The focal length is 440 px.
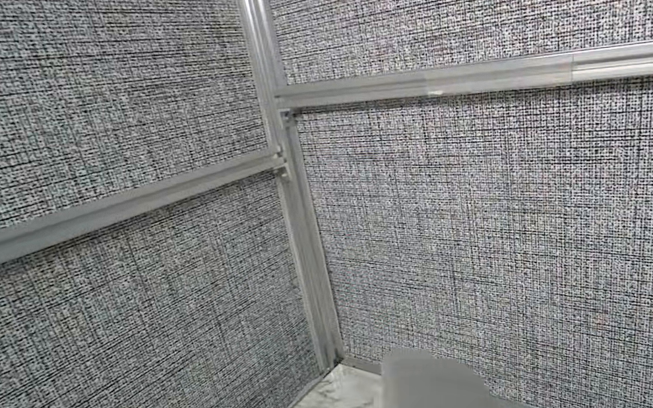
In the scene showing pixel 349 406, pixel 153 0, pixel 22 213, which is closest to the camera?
pixel 22 213

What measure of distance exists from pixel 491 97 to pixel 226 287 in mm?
491

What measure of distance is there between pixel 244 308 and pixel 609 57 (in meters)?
0.634

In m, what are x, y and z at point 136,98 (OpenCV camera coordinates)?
(-0.235, -0.122, 0.663)

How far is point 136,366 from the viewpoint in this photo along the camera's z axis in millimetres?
657

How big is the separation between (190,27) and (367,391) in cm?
59.1

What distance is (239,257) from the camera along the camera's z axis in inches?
30.44

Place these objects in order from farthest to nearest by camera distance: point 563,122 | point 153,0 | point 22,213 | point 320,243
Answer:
point 320,243 > point 153,0 > point 22,213 > point 563,122

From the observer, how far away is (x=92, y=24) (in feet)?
2.059

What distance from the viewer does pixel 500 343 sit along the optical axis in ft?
2.105

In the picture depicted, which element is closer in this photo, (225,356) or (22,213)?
(22,213)

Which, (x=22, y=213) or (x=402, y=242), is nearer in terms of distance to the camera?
(x=22, y=213)

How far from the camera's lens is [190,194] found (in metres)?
0.692

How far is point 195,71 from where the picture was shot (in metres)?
0.719

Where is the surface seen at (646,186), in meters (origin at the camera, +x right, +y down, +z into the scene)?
(0.364, -0.021, 0.445)

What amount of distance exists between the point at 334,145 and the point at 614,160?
17.28 inches

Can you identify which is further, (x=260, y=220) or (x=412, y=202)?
(x=260, y=220)

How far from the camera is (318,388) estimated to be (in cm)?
79.7

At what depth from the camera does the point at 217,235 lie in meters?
0.745

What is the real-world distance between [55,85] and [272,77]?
29.6 centimetres

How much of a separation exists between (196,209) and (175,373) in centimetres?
22.7

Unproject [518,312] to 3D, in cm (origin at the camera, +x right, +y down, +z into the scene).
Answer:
(28.5, 14.9, 60.5)

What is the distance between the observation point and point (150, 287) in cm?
67.1
